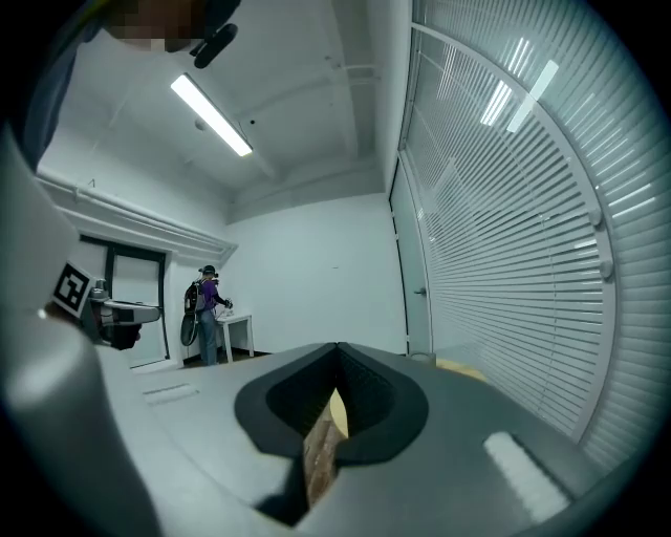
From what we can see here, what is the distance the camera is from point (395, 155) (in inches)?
53.25

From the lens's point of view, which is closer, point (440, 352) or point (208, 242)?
point (440, 352)

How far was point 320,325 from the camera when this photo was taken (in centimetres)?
227.5

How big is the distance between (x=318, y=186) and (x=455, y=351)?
108.02 inches

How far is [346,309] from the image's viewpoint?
2217mm

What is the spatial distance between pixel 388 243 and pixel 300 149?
212.5 cm

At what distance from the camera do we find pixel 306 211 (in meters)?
2.474

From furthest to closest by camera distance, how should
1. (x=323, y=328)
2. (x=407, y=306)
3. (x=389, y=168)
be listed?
1. (x=323, y=328)
2. (x=407, y=306)
3. (x=389, y=168)

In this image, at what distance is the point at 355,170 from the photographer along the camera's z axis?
2.372m

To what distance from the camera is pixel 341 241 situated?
2312 millimetres

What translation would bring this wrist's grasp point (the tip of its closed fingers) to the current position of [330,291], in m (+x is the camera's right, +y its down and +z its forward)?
(-0.101, 0.318, 2.181)

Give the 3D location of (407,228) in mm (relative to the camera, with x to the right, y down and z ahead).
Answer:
(733, -399, 1576)

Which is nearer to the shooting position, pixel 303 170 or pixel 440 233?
pixel 440 233

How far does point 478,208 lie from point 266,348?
3133 millimetres

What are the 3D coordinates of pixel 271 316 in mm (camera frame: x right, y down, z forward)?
(-1119, 843, 2454)

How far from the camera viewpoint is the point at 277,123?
1.713 meters

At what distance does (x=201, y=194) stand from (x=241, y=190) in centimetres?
86.4

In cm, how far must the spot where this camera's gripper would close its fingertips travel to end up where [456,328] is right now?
99.6

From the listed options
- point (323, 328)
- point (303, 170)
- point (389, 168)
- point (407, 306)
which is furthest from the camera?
point (303, 170)

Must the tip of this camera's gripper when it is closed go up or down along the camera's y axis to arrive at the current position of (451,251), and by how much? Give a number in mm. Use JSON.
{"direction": "up", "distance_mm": 136}

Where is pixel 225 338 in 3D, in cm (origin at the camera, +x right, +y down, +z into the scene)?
(-168.4, 109.0, 195.9)

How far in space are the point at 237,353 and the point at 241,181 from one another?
3.349 meters

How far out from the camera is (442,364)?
62.9 cm

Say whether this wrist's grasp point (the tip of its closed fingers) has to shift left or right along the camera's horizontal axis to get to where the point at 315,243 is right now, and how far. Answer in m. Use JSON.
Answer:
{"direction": "left", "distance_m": 0.348}

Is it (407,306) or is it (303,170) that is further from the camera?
(303,170)

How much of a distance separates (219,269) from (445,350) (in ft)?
12.060

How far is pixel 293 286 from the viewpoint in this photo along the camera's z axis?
241.2 centimetres
